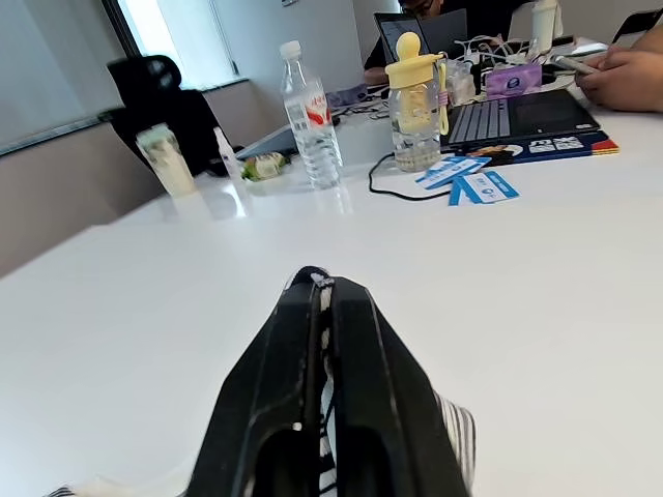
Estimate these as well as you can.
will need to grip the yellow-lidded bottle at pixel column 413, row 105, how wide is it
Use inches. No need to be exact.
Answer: I'd say 3 inches.
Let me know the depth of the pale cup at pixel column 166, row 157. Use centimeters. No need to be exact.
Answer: Somewhere near 79 centimeters.
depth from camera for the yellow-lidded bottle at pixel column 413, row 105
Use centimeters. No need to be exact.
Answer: 51 centimeters, roughly.
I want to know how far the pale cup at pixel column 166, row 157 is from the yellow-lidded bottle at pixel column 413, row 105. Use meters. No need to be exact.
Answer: They're about 0.61 meters apart.
